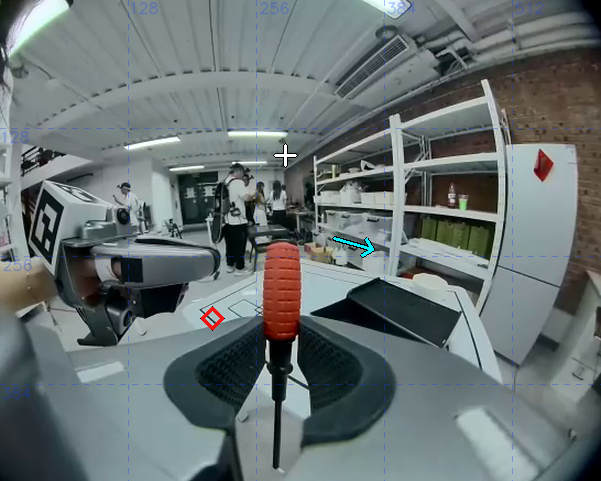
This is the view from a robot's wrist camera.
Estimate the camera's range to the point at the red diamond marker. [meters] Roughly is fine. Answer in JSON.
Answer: {"estimate_m": 0.4}
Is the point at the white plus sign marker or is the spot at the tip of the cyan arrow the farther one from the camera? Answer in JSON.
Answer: {"estimate": "point at the white plus sign marker"}
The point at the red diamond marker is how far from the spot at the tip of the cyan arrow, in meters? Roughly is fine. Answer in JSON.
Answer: {"estimate_m": 2.2}
